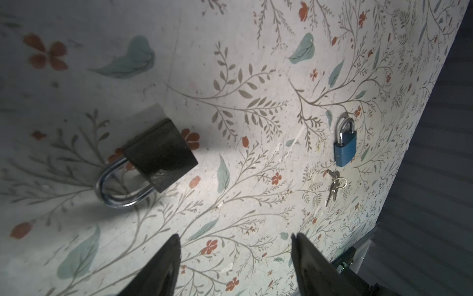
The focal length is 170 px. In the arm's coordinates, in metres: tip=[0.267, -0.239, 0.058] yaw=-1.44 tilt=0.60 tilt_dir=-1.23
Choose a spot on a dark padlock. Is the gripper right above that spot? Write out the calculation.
Dark padlock: at (161, 153)
Where the gripper would land: (202, 201)
Offset right in the image ≈ -0.025 m
Offset up in the image ≈ 0.046 m
Image right, in the arm's axes = (cos(yaw), sin(yaw)) = (cos(-1.44), sin(-1.44)) = (0.130, -0.991)
Image up, in the arm's axes = (-sin(yaw), cos(yaw)) = (0.991, 0.130)
Move = offset right · image right + offset up · image up = -0.025 · (0.130, -0.991) + 0.046 · (0.991, 0.130) = (0.042, 0.031) m
Goal = tip + move = (0.267, -0.239) + (0.042, 0.031) = (0.309, -0.208) m
Length of the move = √(0.042² + 0.031²) = 0.052 m
Lined up (within 0.02 m)? 0.052 ≥ 0.02, so no
